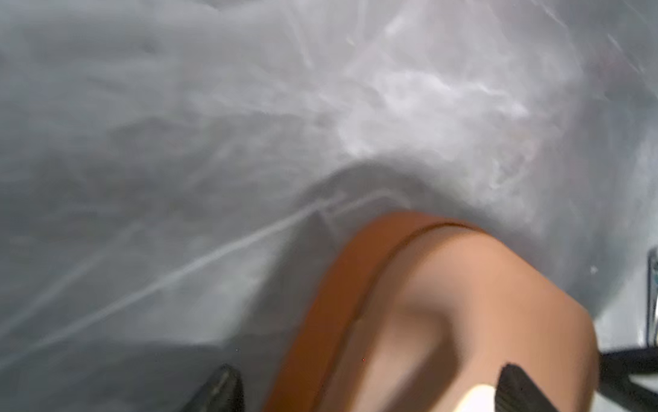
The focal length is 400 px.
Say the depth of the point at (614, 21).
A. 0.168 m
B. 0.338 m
A
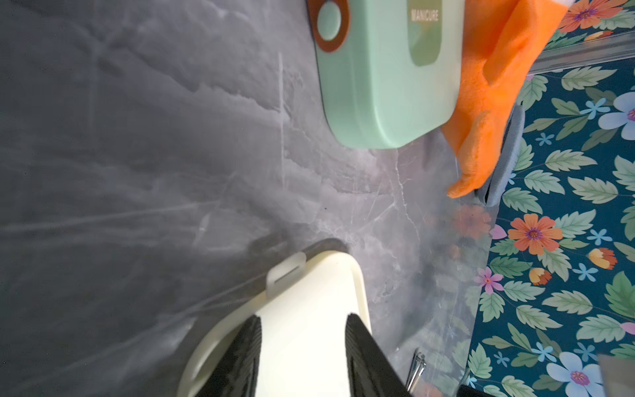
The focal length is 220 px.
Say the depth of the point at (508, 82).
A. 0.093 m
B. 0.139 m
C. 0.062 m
B
